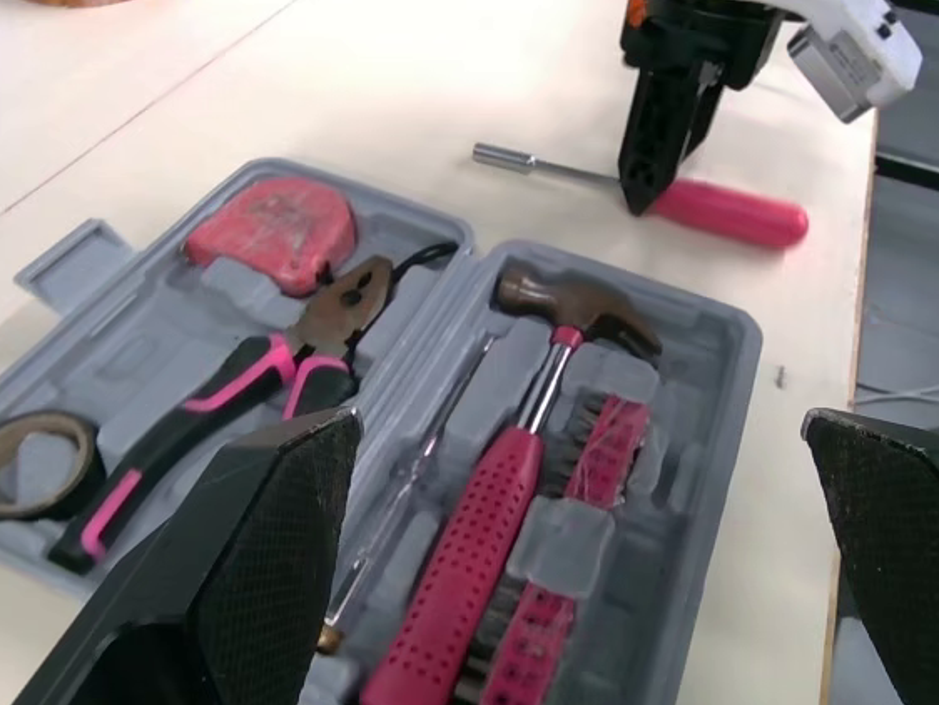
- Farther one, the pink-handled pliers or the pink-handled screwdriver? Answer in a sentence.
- Of the pink-handled pliers and the pink-handled screwdriver, the one with the larger depth is the pink-handled screwdriver.
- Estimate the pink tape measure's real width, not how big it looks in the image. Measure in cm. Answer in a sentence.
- From the image, the width of the pink tape measure is estimated at 6.2 cm.
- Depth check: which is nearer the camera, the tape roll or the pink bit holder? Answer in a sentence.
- Of the tape roll and the pink bit holder, the shallower in depth is the pink bit holder.
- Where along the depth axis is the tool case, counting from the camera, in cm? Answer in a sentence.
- From the viewpoint of this photo, the tool case is 25.8 cm away.
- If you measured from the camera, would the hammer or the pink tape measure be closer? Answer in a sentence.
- Of the two, the hammer and the pink tape measure, the one nearest the camera is the hammer.
